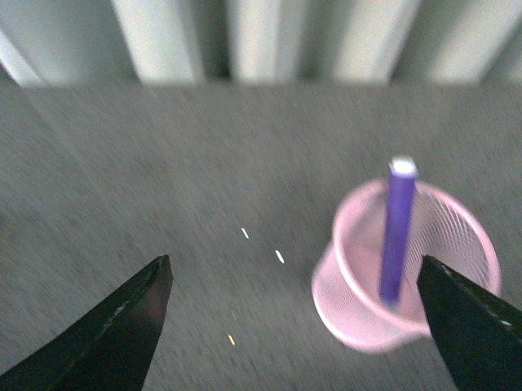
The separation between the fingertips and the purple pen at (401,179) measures 10.7 cm.
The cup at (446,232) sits 14.3 cm from the gripper's fingertips.
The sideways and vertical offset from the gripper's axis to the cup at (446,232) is 10.5 cm right and 4.7 cm down.
